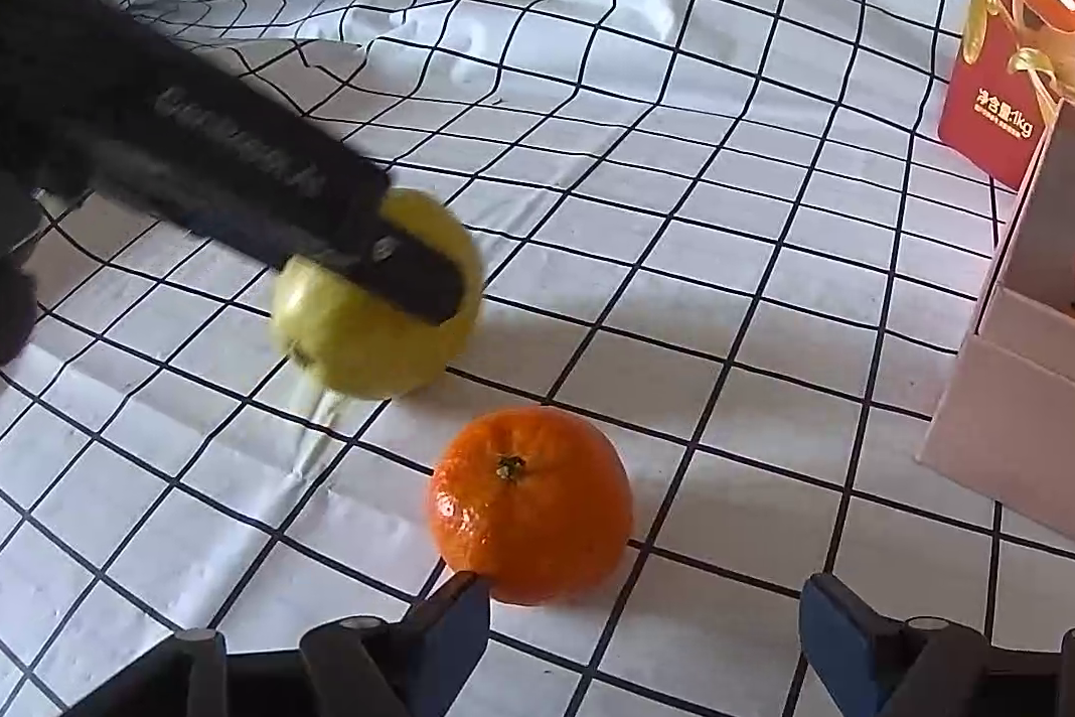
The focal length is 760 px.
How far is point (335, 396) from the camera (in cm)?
23.3
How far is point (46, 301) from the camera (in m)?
0.265
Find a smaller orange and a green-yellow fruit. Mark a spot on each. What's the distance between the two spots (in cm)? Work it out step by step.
Smaller orange: at (529, 495), depth ≈ 15.8 cm
Green-yellow fruit: at (339, 332), depth ≈ 19.6 cm
Gap across the image ≈ 7.1 cm
Depth gap = 19.6 − 15.8 = 3.8 cm
Distance = √(gap across the image² + depth gap²) = √(7.1² + 3.8²) = 8.1 cm
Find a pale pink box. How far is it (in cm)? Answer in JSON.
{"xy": [1055, 418], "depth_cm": 18.2}
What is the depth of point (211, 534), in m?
0.192
